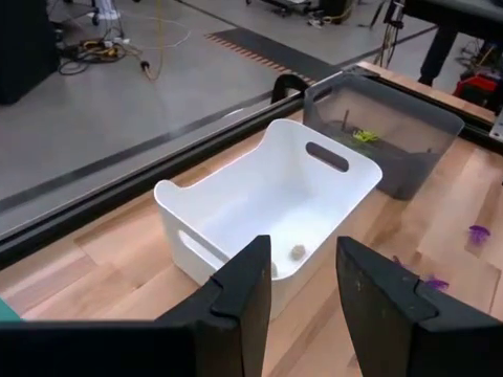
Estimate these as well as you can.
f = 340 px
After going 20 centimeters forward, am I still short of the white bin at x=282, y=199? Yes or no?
yes
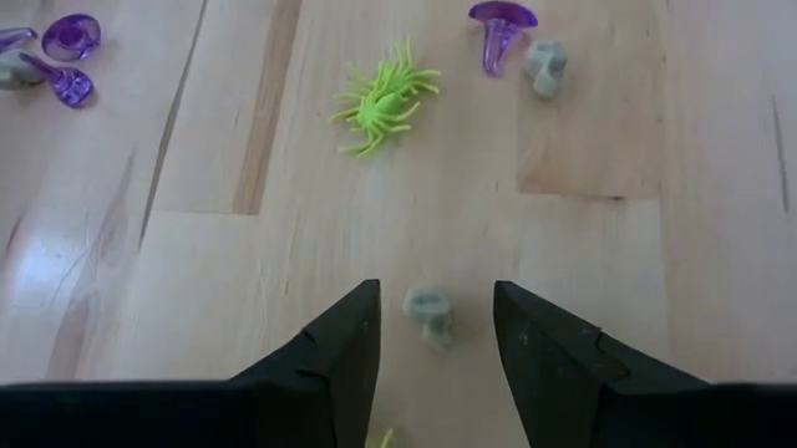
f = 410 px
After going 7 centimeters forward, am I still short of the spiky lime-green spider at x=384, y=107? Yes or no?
no
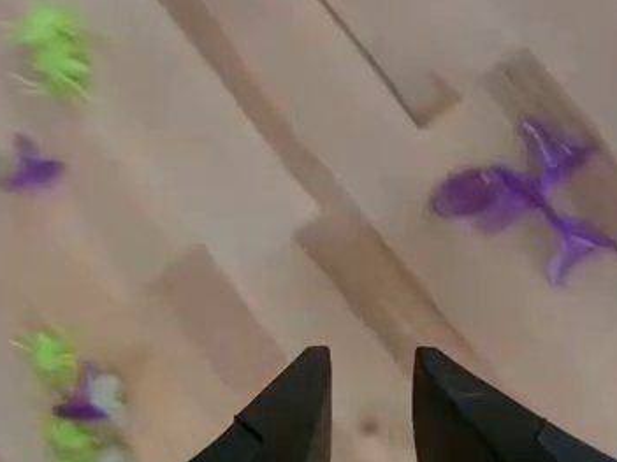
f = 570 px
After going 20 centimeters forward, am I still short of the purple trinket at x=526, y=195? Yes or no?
no
